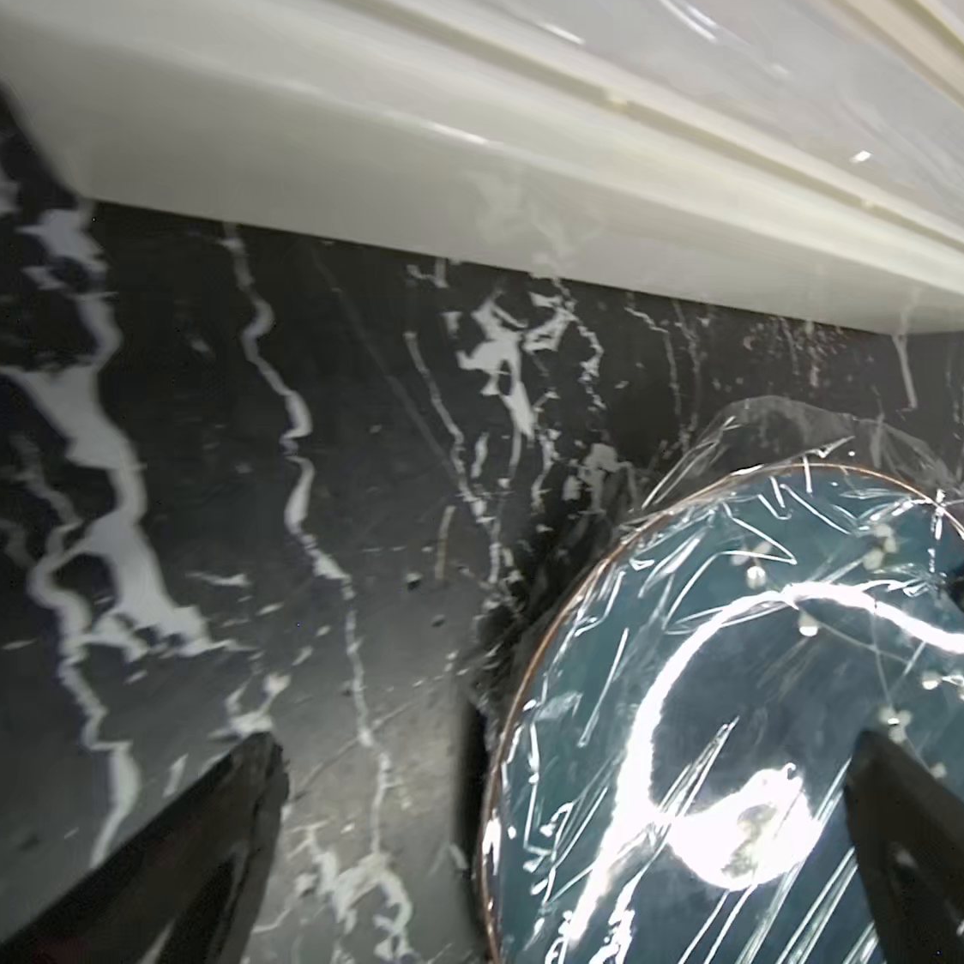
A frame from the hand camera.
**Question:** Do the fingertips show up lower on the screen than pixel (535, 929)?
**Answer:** No.

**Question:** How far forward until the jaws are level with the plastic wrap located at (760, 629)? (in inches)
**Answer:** Approx. 3.5 in.

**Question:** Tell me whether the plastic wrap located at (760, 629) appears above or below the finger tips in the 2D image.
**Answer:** Above.

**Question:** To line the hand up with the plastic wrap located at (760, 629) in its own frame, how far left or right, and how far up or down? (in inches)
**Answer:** 2.7 in to the right, 2.4 in down.

